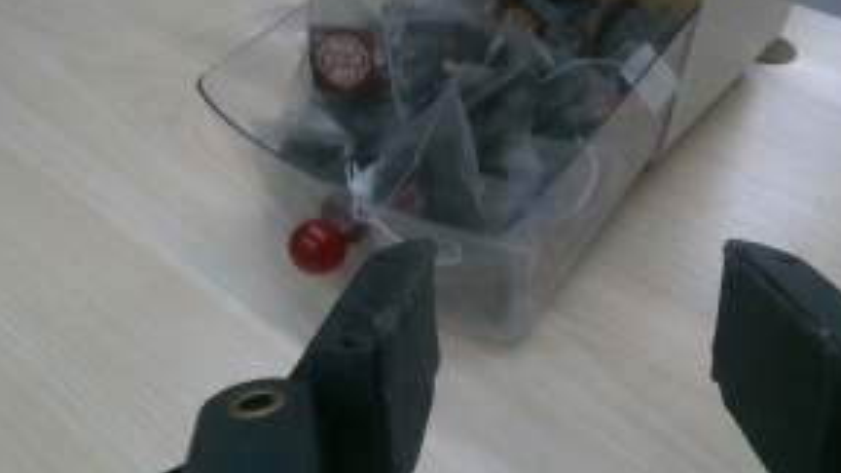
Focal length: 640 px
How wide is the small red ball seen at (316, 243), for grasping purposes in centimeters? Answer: ~1.6 cm
